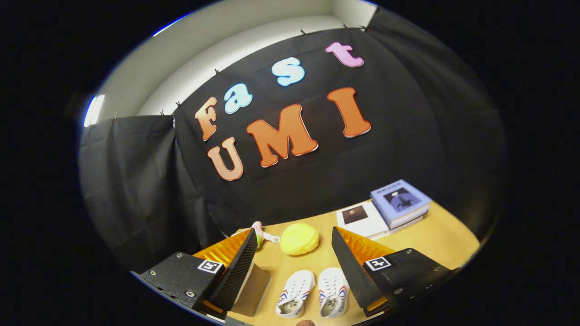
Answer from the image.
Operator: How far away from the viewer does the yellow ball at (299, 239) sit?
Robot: Its depth is about 46.4 centimeters.
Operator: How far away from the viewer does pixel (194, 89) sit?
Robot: Its depth is about 99.3 centimeters.
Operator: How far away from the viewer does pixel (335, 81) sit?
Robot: Its depth is about 67.2 centimeters.
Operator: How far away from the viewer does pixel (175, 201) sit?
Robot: Its depth is about 86.9 centimeters.
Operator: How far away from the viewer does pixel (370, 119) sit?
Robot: Its depth is about 67.6 centimeters.
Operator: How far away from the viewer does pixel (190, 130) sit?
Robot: Its depth is about 102.1 centimeters.
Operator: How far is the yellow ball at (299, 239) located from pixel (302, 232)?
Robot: 3.5 centimeters
